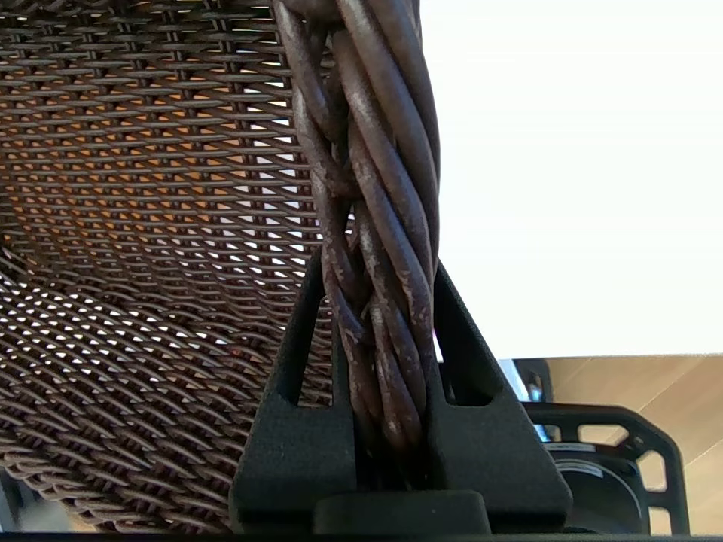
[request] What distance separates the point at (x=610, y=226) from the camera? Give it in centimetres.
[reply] 39.6 centimetres
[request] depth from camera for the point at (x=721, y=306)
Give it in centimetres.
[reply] 37.9 centimetres
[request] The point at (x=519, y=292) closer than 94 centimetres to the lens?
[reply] Yes
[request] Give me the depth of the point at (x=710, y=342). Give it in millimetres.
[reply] 385 millimetres
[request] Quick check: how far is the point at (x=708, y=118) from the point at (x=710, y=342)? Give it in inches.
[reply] 6.5 inches
